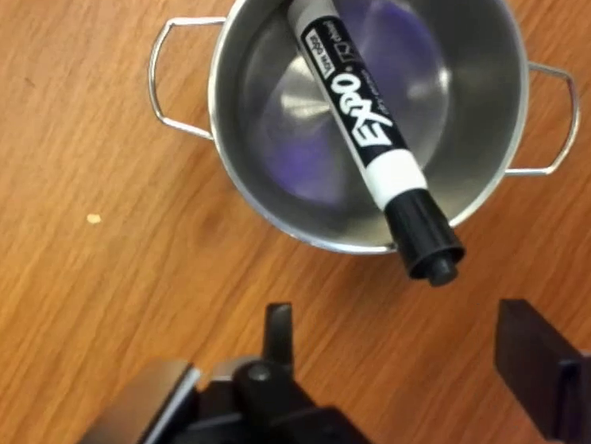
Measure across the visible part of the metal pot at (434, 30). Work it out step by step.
True size ≈ 17.4 cm
Opposite edges: (158, 116), (578, 116)
Size in the image = 578 - 158 = 420 px
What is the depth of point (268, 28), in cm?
22.2
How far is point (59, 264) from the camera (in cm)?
25.5
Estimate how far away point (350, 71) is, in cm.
19.0
